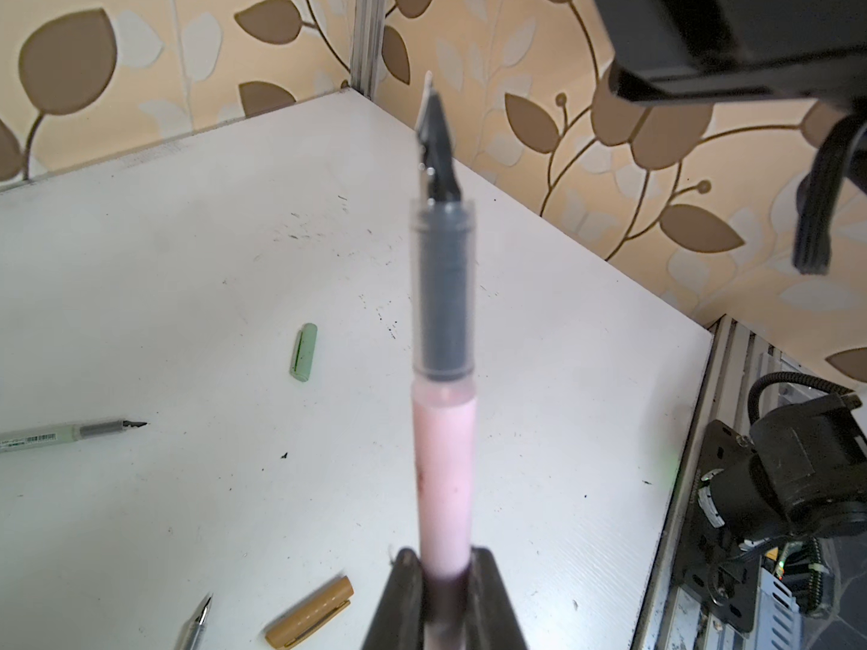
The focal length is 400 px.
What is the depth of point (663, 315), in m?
0.559
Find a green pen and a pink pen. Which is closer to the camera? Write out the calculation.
Green pen: at (68, 432), depth ≈ 28.9 cm
Pink pen: at (444, 217), depth ≈ 6.6 cm
Depths: 6.6 < 28.9
Closer: pink pen
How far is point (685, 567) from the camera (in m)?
0.348
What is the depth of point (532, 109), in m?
0.617
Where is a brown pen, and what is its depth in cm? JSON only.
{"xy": [188, 647], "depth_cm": 24.5}
